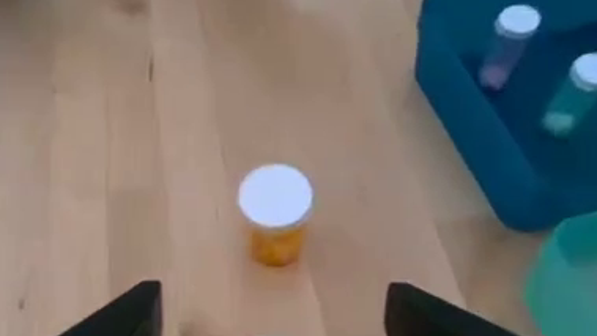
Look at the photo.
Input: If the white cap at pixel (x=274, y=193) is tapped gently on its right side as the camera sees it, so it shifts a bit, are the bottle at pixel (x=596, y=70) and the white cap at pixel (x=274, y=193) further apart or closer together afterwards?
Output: further apart
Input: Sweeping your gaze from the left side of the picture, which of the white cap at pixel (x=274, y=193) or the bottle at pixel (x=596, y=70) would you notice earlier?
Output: the white cap
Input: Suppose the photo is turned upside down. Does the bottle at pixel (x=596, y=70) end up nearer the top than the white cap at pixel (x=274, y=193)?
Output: no
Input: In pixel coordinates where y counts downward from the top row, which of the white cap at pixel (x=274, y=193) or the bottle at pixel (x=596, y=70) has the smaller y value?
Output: the bottle
